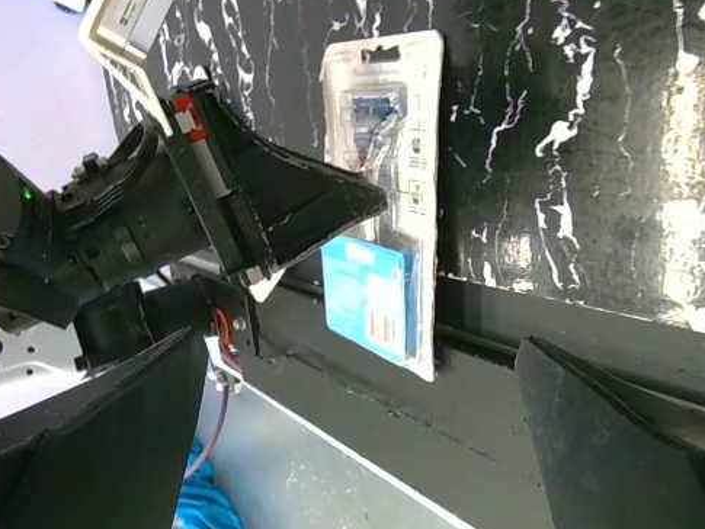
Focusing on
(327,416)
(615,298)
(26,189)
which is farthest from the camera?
(327,416)

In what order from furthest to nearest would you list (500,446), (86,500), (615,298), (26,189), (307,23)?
1. (307,23)
2. (500,446)
3. (615,298)
4. (26,189)
5. (86,500)

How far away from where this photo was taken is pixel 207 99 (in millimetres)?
250

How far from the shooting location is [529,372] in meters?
0.14

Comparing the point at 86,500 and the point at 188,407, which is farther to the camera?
the point at 188,407

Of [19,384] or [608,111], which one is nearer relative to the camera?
[608,111]

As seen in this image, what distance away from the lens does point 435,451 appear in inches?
14.45

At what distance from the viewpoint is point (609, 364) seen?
0.26 metres

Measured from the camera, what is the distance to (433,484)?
1.237 ft

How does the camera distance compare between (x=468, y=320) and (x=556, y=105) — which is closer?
(x=556, y=105)

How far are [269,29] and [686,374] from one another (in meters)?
0.34

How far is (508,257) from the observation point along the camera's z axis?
11.36 inches

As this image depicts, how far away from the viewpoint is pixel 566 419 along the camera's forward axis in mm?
109

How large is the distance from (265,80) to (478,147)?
20.9 cm

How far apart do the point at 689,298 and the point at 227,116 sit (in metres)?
0.21

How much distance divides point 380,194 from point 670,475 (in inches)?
10.35

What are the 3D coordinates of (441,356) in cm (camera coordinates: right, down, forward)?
(5.4, 5.6, 34.4)

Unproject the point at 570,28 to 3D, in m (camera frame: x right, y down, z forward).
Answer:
(0.090, -0.098, 0.233)

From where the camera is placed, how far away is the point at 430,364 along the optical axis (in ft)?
1.12

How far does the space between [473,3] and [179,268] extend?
1.584ft

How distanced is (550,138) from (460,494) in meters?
0.23

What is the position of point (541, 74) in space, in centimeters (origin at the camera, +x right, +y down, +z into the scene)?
(8.3, -8.3, 24.8)

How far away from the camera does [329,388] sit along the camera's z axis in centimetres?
45.8
